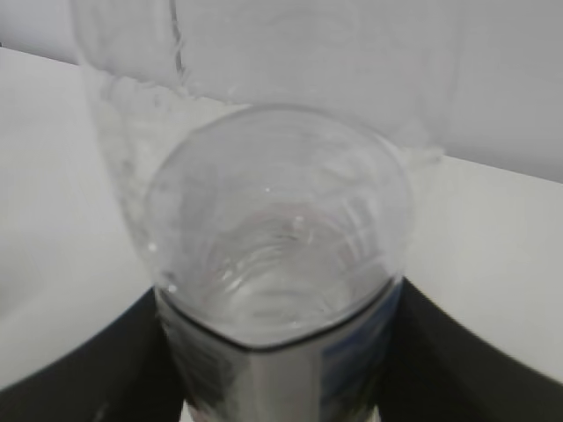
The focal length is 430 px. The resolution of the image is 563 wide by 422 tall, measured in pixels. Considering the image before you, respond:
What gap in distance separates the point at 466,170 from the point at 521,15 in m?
0.119

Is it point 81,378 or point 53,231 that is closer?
point 81,378

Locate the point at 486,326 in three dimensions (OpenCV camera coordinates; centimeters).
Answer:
(10.3, 6.7, 22.1)

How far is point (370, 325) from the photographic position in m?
0.107

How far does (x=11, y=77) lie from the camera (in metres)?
0.539

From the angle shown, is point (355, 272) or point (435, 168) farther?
point (435, 168)

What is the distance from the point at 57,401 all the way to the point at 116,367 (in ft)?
0.035

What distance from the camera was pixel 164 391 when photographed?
0.087 m

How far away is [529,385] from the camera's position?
0.209 feet

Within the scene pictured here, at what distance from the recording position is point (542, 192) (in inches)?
13.01

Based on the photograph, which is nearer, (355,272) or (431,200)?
(355,272)

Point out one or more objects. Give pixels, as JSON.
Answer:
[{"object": "bottle", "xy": [277, 237]}]

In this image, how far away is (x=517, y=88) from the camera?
0.339 meters

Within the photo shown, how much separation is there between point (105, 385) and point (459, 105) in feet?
1.192

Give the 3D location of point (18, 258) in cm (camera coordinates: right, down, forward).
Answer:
(-15.9, 3.8, 26.1)

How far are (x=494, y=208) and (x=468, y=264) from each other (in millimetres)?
72

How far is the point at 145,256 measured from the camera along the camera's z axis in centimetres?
26.4

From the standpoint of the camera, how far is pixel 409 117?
16.21 inches
